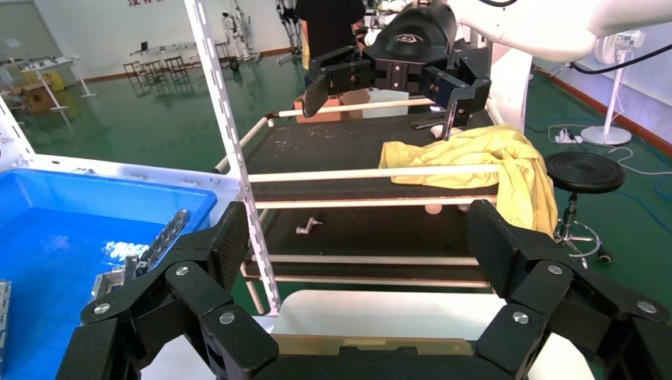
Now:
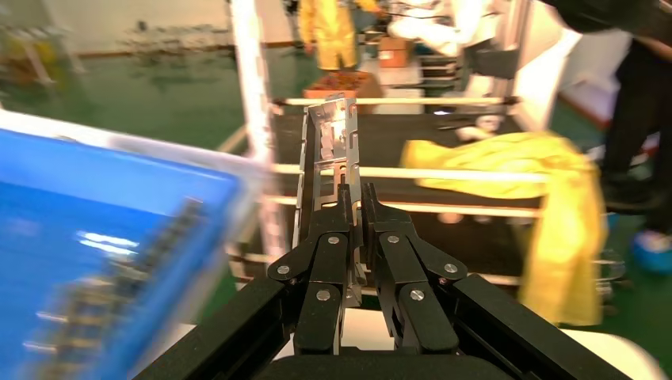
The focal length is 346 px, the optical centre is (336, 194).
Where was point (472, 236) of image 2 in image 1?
[453, 223]
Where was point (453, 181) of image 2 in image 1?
[418, 177]
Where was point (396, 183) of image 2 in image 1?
[373, 182]
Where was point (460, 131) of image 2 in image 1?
[434, 129]
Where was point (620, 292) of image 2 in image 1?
[597, 267]
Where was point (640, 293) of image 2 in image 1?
[616, 266]
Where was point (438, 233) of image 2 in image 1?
[418, 224]
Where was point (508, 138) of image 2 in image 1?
[468, 134]
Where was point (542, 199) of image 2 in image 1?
[496, 186]
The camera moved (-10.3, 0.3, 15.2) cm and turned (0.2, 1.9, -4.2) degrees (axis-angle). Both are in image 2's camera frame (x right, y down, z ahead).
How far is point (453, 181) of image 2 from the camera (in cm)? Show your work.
Same point in image 1: (418, 177)
Lens distortion: small
Corrected for the turn = (418, 177) rotated by (-0.2, -1.9, 4.2) degrees = (407, 184)
Disparity in x = 407 - 453 = -46 px
Pixels from centre = 407 - 336 = 71 px
Depth = (focal length × move right - pixels from centre × move ahead) / disparity = (346 × (-10.3) - 71 × 15.2) / (-46) = (-3563.8 - 1079.2) / (-46) = -4643 / (-46) = 100.9 cm
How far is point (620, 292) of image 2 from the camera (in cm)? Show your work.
Same point in image 1: (597, 267)
Lens distortion: small
Corrected for the turn = (597, 267) rotated by (-0.2, -1.9, 4.2) degrees = (574, 285)
Disparity in x = 574 - 620 = -46 px
Pixels from centre = 574 - 336 = 238 px
Depth = (focal length × move right - pixels from centre × move ahead) / disparity = (346 × (-10.3) - 238 × 15.2) / (-46) = (-3563.8 - 3617.6) / (-46) = -7181.4 / (-46) = 156.1 cm
